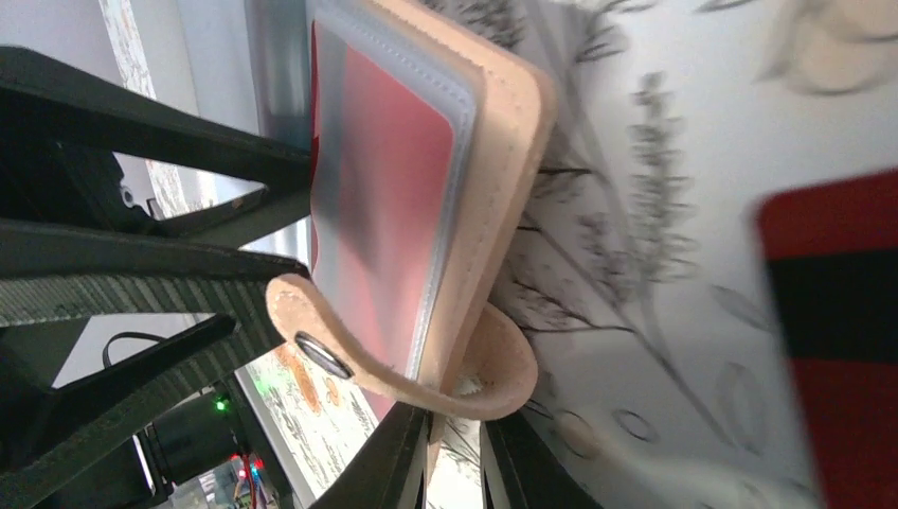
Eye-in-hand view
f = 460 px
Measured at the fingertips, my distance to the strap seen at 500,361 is 20 millimeters.
